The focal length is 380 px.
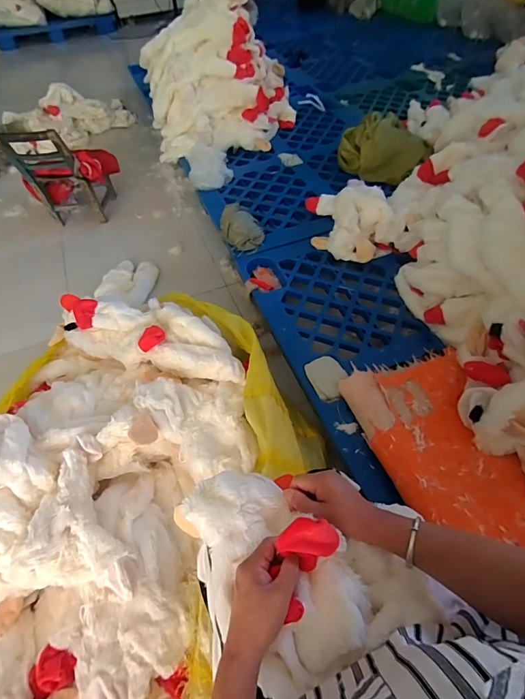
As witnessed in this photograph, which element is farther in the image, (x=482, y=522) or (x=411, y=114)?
(x=411, y=114)

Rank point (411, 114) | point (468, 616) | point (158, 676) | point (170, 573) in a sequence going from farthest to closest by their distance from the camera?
point (411, 114) → point (170, 573) → point (158, 676) → point (468, 616)

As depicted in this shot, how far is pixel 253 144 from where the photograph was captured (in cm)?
190.8

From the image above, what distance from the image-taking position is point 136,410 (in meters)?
0.903

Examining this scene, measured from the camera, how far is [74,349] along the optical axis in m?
1.152

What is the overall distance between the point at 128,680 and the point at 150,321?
0.783 meters

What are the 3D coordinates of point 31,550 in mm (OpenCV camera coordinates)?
(-439, 383, 725)

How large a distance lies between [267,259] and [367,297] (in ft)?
1.257

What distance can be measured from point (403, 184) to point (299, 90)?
4.549 feet

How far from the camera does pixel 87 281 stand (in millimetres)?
1593

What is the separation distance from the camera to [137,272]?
155.5 centimetres

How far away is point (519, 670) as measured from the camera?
0.260 meters

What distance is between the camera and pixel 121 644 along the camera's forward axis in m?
0.706

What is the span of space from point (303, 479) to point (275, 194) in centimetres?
144.0

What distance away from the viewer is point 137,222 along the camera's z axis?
72.99 inches

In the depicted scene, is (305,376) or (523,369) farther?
(305,376)

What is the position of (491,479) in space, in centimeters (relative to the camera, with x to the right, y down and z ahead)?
(51.1, 29.0, 86.3)

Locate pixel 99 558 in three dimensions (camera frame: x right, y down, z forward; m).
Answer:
(-0.326, 0.419, 0.764)

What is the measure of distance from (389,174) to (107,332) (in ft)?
4.397

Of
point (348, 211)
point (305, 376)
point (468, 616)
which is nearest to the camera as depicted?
point (468, 616)

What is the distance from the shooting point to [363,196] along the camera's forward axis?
1376 millimetres

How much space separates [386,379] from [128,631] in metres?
0.802

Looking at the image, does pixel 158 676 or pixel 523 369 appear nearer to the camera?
pixel 158 676
